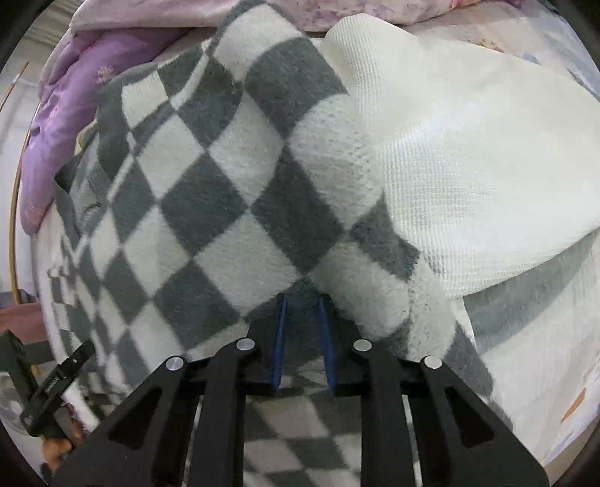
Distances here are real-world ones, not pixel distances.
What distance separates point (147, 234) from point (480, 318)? 23.1 centimetres
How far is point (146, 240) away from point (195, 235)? 4.7 centimetres
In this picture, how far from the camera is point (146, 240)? 13.8 centimetres
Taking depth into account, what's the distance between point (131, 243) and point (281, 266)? 11.9 centimetres
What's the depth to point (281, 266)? 12.2 centimetres
